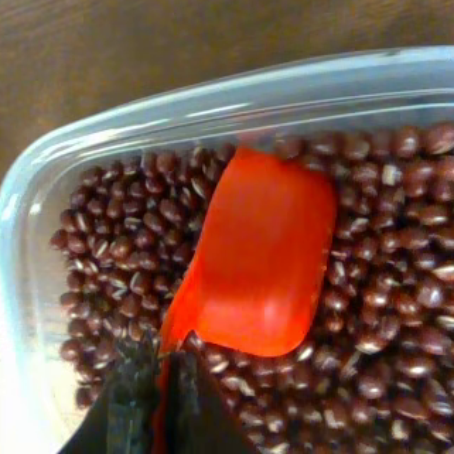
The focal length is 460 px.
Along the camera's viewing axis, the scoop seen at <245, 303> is 10 cm out.
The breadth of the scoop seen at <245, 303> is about 3 cm.
